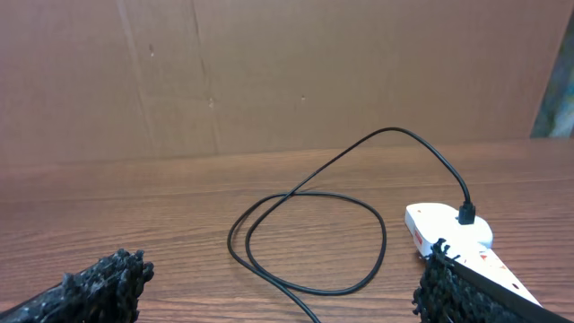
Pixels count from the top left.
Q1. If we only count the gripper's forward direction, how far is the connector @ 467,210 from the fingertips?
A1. 0.172m or so.

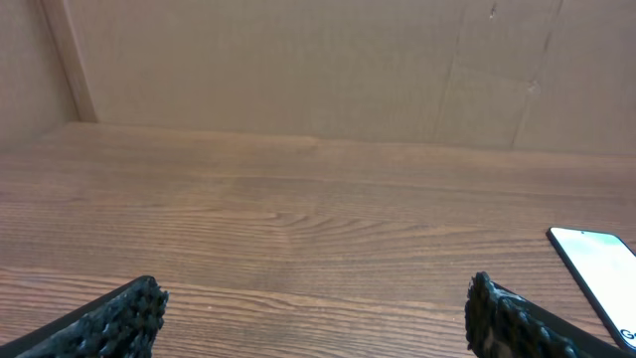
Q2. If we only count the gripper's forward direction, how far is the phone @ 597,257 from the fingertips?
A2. 0.200m or so.

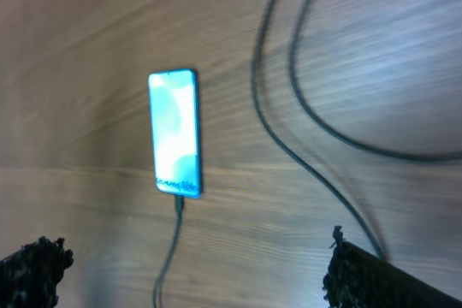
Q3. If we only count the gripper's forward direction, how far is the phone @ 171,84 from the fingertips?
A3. 0.275m or so.

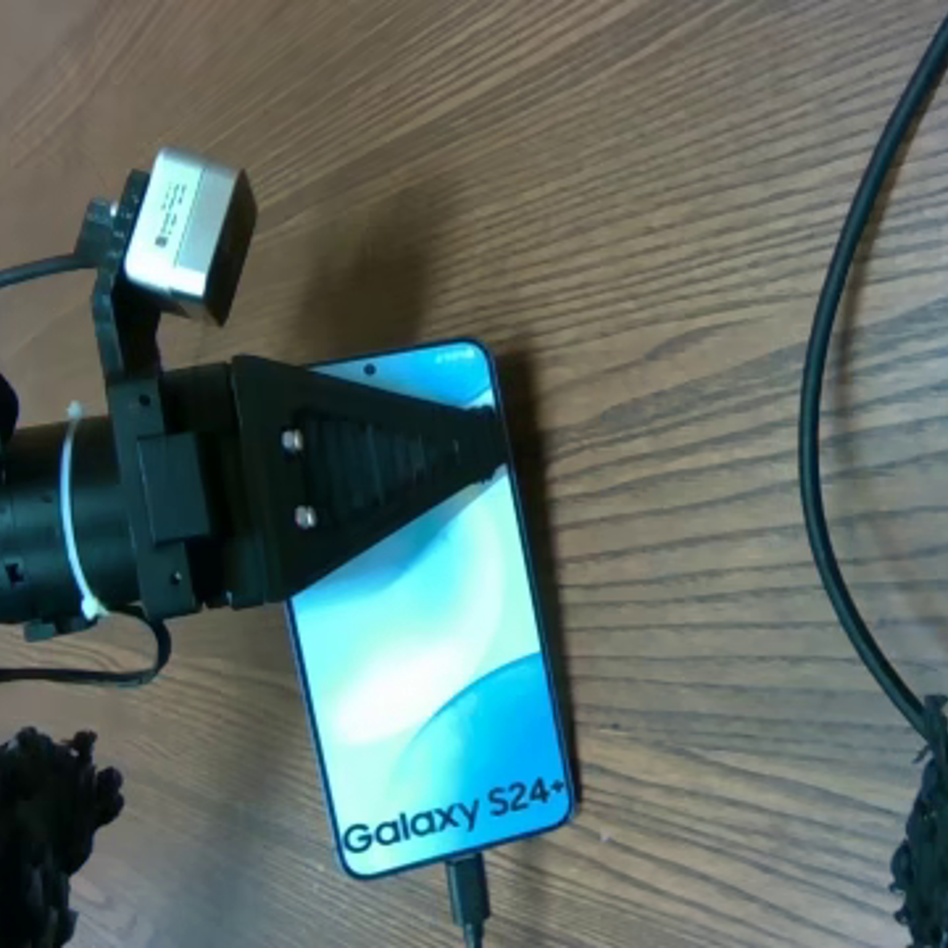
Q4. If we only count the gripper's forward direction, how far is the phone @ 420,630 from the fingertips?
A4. 0.154m or so.

